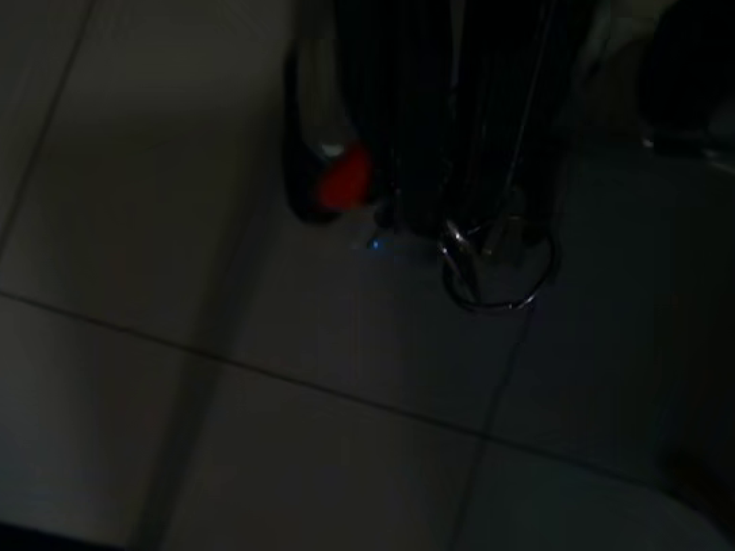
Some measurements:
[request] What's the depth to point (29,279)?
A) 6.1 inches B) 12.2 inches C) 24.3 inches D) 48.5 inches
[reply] C) 24.3 inches
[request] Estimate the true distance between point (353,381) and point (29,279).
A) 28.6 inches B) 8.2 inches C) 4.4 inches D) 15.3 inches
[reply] D) 15.3 inches
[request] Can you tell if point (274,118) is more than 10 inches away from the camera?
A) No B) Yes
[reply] B) Yes
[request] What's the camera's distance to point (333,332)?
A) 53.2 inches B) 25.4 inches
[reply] B) 25.4 inches
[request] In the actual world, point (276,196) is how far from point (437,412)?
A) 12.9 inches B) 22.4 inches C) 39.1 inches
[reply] A) 12.9 inches
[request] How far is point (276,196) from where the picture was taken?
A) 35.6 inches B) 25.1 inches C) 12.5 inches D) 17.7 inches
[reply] B) 25.1 inches
